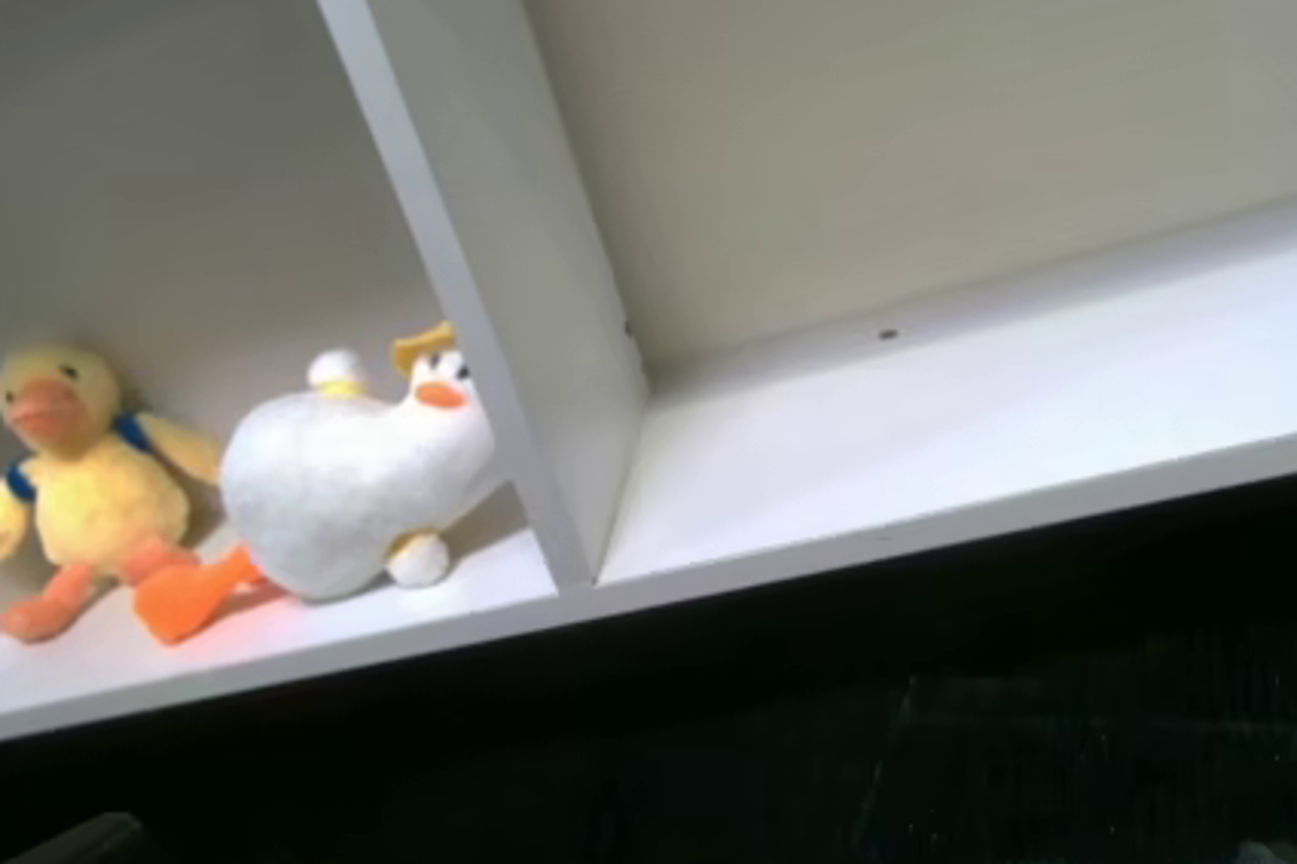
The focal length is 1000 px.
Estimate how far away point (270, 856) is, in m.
0.401
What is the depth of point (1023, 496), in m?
0.291
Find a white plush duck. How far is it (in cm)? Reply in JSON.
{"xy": [352, 468], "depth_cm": 34.2}
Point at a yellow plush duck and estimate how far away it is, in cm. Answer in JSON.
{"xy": [96, 480], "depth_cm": 44.6}
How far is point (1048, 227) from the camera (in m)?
0.446
